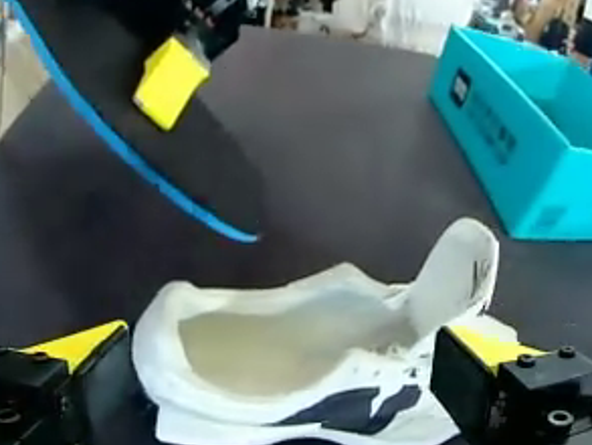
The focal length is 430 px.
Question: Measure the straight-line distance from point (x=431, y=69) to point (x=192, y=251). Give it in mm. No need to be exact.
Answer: 675

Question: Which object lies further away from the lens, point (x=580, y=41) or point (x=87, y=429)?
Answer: point (x=580, y=41)

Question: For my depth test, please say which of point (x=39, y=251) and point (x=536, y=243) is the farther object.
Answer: point (x=536, y=243)

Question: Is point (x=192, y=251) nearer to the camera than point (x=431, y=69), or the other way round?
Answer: point (x=192, y=251)

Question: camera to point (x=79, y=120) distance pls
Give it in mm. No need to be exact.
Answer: 502

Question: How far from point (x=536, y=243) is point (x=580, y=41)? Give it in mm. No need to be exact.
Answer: 4580

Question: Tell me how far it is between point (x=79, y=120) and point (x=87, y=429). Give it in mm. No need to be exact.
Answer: 518

